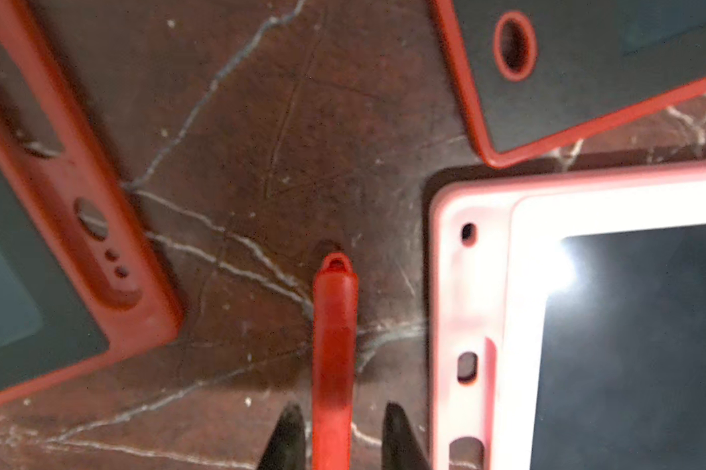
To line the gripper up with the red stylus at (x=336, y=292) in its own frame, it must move 28 millimeters up.
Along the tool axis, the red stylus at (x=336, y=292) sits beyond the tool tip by 7 millimeters.
